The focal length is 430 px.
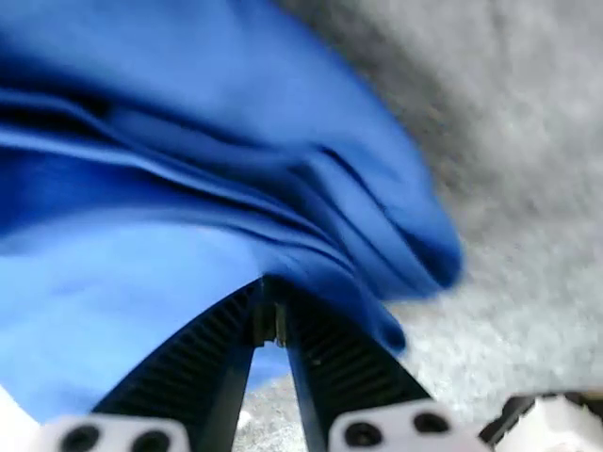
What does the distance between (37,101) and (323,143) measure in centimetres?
7.0

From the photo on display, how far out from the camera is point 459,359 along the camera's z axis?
178 millimetres

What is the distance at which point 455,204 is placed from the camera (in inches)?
5.19

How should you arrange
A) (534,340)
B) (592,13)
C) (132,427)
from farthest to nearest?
(534,340)
(592,13)
(132,427)

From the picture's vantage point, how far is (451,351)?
176 mm

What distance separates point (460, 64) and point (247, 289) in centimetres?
8.1

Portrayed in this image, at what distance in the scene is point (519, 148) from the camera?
11.8 cm

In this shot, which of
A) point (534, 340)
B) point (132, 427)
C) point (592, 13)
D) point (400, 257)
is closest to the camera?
point (132, 427)

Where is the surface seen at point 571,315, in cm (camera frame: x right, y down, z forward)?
(10.3, 3.5, 15.9)

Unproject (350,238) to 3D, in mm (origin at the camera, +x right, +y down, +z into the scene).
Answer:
(17, 5, 124)

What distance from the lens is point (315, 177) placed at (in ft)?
0.38

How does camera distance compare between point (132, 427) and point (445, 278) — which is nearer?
point (132, 427)

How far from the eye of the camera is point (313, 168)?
4.44 inches

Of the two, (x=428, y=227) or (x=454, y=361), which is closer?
(x=428, y=227)

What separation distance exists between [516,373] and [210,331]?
14.0cm

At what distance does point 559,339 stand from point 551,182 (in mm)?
75

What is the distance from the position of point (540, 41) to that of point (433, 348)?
0.396 ft

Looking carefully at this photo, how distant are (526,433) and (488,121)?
0.442 feet

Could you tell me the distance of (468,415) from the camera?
0.652 ft

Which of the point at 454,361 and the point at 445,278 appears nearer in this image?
the point at 445,278

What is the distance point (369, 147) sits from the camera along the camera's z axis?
10.5 cm

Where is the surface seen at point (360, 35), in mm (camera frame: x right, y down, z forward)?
(16, -44, 101)

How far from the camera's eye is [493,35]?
10.0 centimetres
